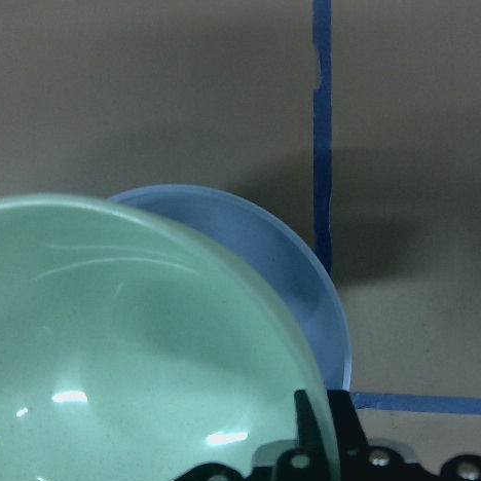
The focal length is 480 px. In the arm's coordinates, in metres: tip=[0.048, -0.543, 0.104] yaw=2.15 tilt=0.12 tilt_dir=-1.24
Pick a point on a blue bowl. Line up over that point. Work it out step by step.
Blue bowl: at (263, 257)
Going straight down, the gripper lands at: (331, 350)
Error right in the image: about -0.037 m
Error up in the image: about 0.044 m
Image right, in the arm's axes = (cos(yaw), sin(yaw)) = (cos(2.15), sin(2.15)) = (-0.547, 0.837)
Image up, in the arm's axes = (-sin(yaw), cos(yaw)) = (-0.837, -0.547)
Move = error right * image right + error up * image up = -0.037 * (-0.547, 0.837) + 0.044 * (-0.837, -0.547) = (-0.017, -0.055) m
New position = tip + move = (0.048, -0.543) + (-0.017, -0.055) = (0.031, -0.598) m
Length of the move = sqrt((-0.017)^2 + (-0.055)^2) = 0.058 m
Already lined up (within 0.02 m)? 0.058 >= 0.02, so no
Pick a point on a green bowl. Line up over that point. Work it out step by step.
Green bowl: at (109, 350)
Going straight down, the gripper lands at: (331, 350)
Error right in the image: about -0.080 m
Error up in the image: about 0.019 m
Image right, in the arm's axes = (cos(yaw), sin(yaw)) = (cos(2.15), sin(2.15)) = (-0.547, 0.837)
Image up, in the arm's axes = (-sin(yaw), cos(yaw)) = (-0.837, -0.547)
Move = error right * image right + error up * image up = -0.080 * (-0.547, 0.837) + 0.019 * (-0.837, -0.547) = (0.028, -0.077) m
New position = tip + move = (0.048, -0.543) + (0.028, -0.077) = (0.076, -0.620) m
Length of the move = sqrt(0.028^2 + (-0.077)^2) = 0.082 m
Already lined up (within 0.02 m)? 0.082 >= 0.02, so no
